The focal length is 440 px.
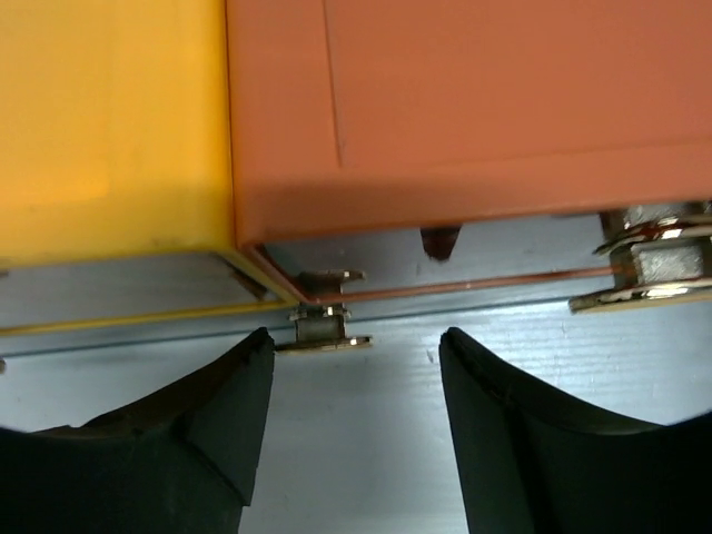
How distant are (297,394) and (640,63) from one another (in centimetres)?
18.0

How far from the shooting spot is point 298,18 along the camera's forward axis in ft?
0.209

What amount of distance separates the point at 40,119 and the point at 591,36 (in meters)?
0.081

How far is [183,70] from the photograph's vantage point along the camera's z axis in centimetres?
6.3

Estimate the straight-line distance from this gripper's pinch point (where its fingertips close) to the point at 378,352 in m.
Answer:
0.061

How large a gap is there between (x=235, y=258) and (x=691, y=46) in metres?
0.074

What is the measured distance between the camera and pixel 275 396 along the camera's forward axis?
0.203 meters

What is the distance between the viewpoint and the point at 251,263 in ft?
0.221

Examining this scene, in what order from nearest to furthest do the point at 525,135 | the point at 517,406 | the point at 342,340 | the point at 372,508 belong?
the point at 525,135
the point at 517,406
the point at 342,340
the point at 372,508

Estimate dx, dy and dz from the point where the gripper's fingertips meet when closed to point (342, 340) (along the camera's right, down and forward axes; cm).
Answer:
(-0.5, 0.2, 1.1)

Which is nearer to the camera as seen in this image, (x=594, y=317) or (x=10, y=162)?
(x=10, y=162)

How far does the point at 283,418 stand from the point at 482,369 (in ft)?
0.410

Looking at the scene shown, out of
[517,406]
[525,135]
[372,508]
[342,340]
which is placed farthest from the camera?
[372,508]

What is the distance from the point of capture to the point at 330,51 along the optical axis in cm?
6.3

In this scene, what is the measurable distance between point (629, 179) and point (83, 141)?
0.252 feet

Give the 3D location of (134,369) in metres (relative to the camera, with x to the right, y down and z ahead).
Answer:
(-0.108, 0.047, 0.206)

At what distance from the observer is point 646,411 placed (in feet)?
0.655

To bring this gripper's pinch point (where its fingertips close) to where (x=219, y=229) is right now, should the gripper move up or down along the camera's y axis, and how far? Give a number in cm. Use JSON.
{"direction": "up", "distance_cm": 2.9}

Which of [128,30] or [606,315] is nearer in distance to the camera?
[128,30]

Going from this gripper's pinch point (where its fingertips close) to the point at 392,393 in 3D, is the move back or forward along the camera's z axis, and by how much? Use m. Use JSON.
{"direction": "forward", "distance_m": 0.054}

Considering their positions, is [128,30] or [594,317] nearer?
[128,30]

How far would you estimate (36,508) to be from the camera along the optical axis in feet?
0.146

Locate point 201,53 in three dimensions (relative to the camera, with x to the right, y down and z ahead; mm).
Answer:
(-24, -32, 64)

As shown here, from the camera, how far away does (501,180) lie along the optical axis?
57mm

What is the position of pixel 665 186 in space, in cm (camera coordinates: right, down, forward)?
(4.1, -1.1, 5.9)

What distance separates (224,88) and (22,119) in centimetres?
3.0

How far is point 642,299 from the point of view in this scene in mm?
84
